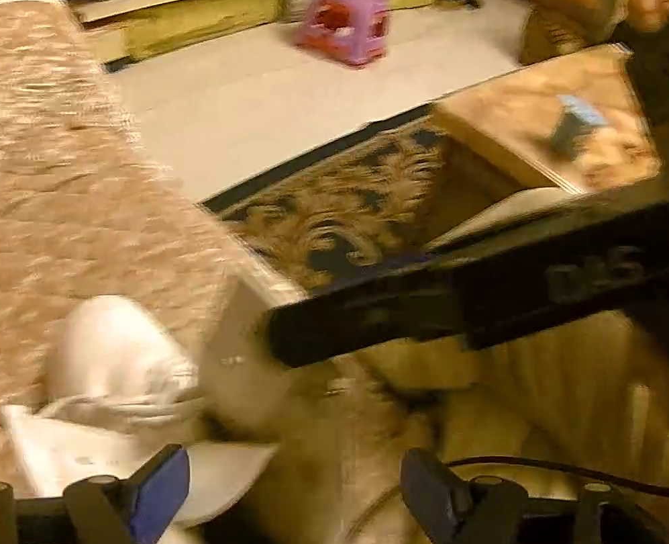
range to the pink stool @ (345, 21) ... 1.71 meters
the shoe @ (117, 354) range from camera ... 0.29 meters
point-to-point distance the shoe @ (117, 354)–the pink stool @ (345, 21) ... 1.75 meters
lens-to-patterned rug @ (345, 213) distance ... 1.18 meters
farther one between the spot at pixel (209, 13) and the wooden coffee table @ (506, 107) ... The spot at pixel (209, 13)
